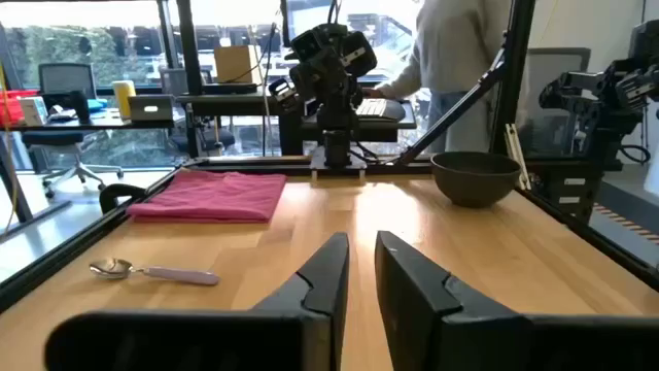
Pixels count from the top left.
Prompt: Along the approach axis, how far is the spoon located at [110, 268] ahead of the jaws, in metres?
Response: 0.256

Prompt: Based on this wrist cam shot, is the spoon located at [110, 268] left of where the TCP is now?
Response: yes

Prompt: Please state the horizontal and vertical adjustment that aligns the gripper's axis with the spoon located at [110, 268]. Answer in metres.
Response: 0.288 left; 0.178 down

